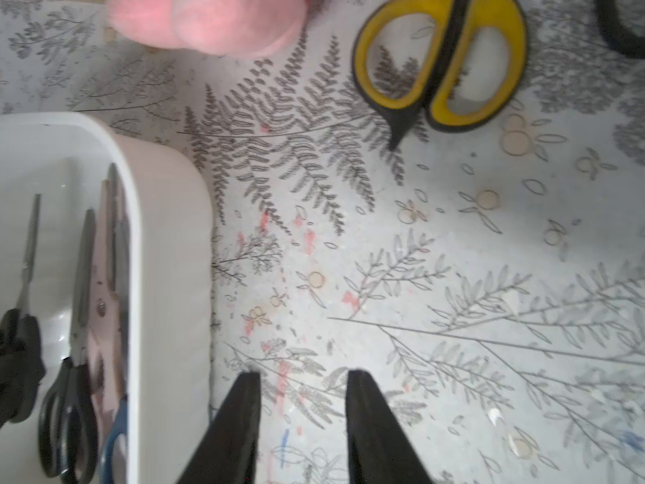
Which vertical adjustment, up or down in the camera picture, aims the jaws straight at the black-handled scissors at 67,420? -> It's down.
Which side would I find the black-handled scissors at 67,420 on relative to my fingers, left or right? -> left
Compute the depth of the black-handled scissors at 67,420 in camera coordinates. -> 23 cm.
